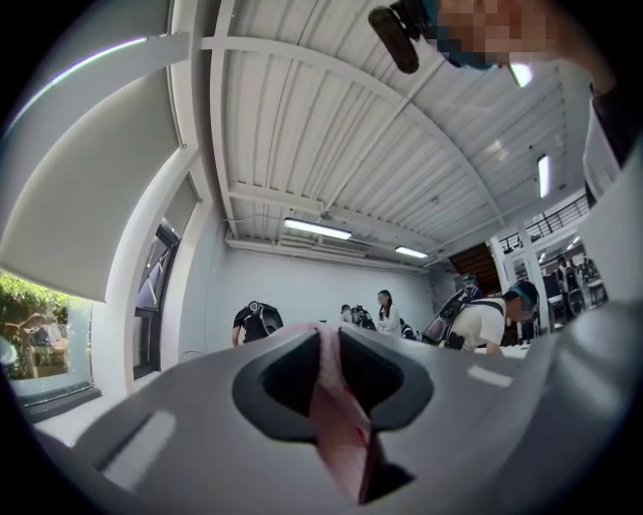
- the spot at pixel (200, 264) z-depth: 65.0 in
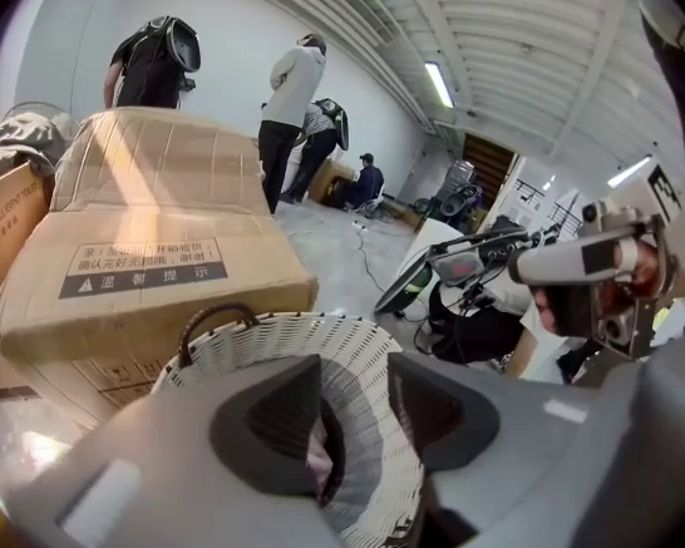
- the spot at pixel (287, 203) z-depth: 83.2 in
